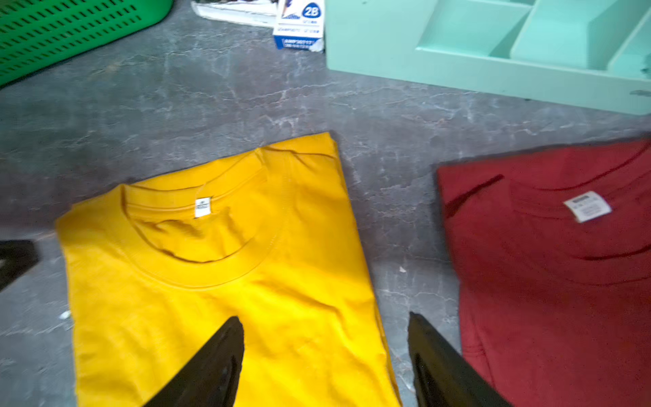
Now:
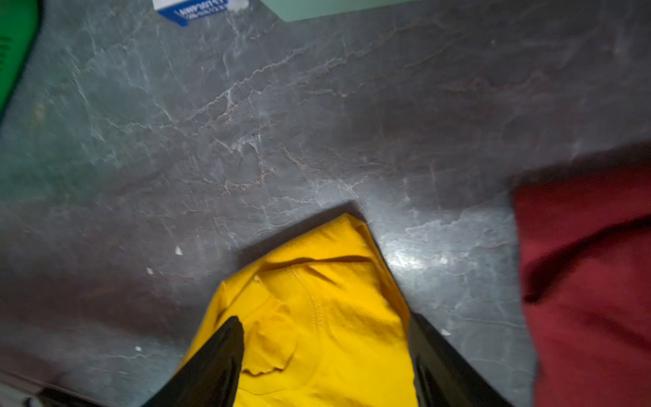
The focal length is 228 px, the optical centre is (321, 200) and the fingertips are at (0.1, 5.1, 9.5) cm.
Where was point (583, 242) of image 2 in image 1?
[469, 192]
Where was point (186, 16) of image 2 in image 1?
[286, 44]
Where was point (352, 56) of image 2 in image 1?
[360, 92]
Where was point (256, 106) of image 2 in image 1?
[300, 102]
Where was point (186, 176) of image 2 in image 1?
[230, 134]
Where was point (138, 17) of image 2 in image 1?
[238, 42]
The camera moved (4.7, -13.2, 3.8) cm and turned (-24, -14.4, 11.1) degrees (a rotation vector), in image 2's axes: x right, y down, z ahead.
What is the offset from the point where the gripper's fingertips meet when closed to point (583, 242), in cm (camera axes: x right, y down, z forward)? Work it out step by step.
In image 1: (469, 192)
Lens distortion: small
Without the rotation = (469, 192) rotated by (24, 14.4, -11.1) degrees = (589, 21)
Disparity in y = 21 - 242 = -221 px
Pixels from centre = 21 - 200 = -179 px
Depth = (focal length × move down - pixels from centre × move ahead) / disparity = (228 × (-13.2) - (-179) × 3.8) / (-221) = (-3009.6 - (-680.2)) / (-221) = -2329.4 / (-221) = 10.5 cm
Right of the camera = (x - centre x) × depth / focal length = (583 - 321) × 10.5 / 228 = 12.1 cm
Down from the camera = (y - centre y) × depth / focal length = (242 - 200) × 10.5 / 228 = 1.9 cm
From the fingertips = (right, down, depth) - fingertips = (12.1, 1.9, 10.5) - (0.1, 5.1, 9.5) = (12.0, -3.2, 1.0) cm
Is that point where the fingertips would close? no
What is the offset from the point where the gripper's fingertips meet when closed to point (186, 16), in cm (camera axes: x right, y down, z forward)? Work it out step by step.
In image 1: (286, 44)
Lens distortion: small, but non-square pixels can throw off triangulation
Depth by eye ≈ 11.6 cm
Right of the camera ≈ -6.9 cm
Down from the camera ≈ -8.7 cm
From the fingertips = (right, down, depth) - fingertips = (-6.9, -8.7, 11.6) - (0.1, 5.1, 9.5) = (-7.0, -13.8, 2.1) cm
Is that point where the fingertips would close? no
